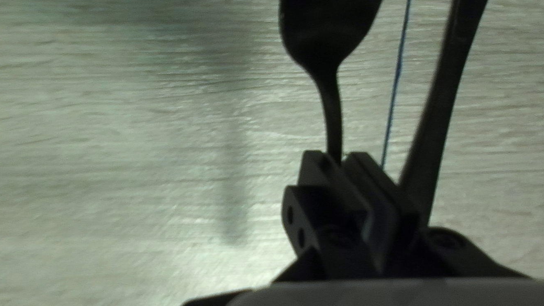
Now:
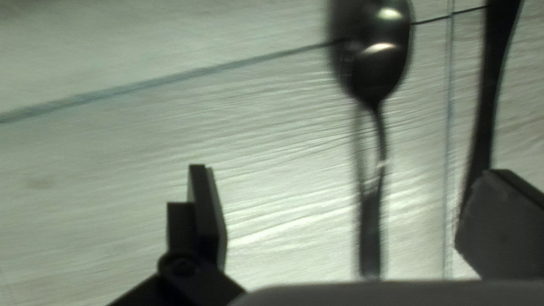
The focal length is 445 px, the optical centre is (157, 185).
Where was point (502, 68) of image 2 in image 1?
[477, 25]
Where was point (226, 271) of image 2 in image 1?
[69, 237]
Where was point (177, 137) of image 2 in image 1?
[6, 28]
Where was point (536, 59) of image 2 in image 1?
[526, 21]
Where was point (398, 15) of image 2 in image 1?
out of view
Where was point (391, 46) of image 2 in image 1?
out of view
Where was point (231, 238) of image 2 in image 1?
[79, 192]
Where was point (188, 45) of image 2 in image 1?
out of view
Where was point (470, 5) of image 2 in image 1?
out of view
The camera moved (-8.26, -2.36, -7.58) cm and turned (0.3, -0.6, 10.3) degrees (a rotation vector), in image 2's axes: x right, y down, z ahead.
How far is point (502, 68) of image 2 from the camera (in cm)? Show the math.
In image 1: (477, 25)
Lens distortion: small
Corrected for the turn = (477, 25) rotated by (-0.3, 0.6, -10.3) degrees = (450, -29)
Disparity in y = -29 - 68 = -97 px
Pixels from centre = -29 - 185 = -214 px
Depth = (focal length * move down - pixels from centre * move ahead) / disparity = (445 * (-2.36) - (-214) * (-7.58)) / (-97) = (-1050.2 - 1622.12) / (-97) = -2672.32 / (-97) = 27.5 cm
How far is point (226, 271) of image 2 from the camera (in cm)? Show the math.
In image 1: (69, 237)
Lens distortion: small
Corrected for the turn = (69, 237) rotated by (-0.3, 0.6, -10.3) degrees = (85, 254)
Disparity in x = 85 - 226 = -141 px
Pixels from centre = 85 - 157 = -72 px
Depth = (focal length * move right - pixels from centre * move ahead) / disparity = (445 * (-8.26) - (-72) * (-7.58)) / (-141) = (-3675.7 - 545.76) / (-141) = -4221.46 / (-141) = 29.9 cm
